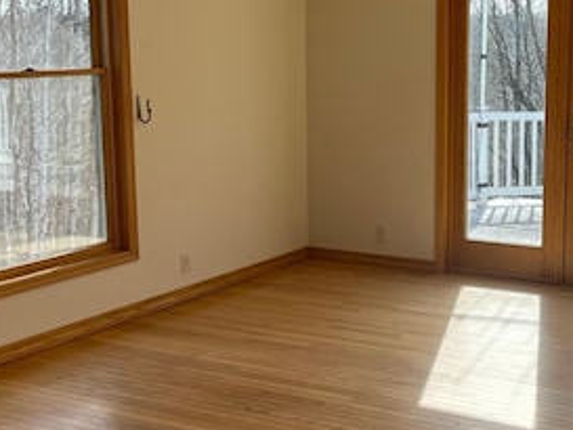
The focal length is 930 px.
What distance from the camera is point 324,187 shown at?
661 centimetres

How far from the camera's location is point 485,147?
5.95 meters

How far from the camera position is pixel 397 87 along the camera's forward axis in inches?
241

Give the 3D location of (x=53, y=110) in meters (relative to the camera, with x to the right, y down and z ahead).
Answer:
(-1.17, -0.54, 4.93)

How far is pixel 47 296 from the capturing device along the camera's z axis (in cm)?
486

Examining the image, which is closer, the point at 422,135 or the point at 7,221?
the point at 7,221

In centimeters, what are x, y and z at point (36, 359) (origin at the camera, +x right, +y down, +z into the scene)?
(-118, 70, 470)

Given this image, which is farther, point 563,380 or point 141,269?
point 141,269

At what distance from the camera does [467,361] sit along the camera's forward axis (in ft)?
14.5

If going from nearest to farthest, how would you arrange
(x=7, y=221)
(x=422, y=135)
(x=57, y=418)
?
1. (x=57, y=418)
2. (x=7, y=221)
3. (x=422, y=135)

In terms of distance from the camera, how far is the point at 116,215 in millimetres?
5293

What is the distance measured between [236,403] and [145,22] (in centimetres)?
226

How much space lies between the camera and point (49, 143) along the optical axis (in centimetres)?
493

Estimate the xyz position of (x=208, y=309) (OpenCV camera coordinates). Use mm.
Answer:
(-435, 543, 5494)

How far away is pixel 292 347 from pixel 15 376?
1289mm

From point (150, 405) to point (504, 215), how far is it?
287cm

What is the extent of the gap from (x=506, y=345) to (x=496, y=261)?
1439mm

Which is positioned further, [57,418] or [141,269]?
[141,269]

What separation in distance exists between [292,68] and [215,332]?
2171 mm

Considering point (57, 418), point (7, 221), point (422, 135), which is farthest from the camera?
point (422, 135)

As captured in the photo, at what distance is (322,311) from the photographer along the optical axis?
537 centimetres

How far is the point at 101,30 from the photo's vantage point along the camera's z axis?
16.8 feet

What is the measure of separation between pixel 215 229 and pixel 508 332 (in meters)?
1.98
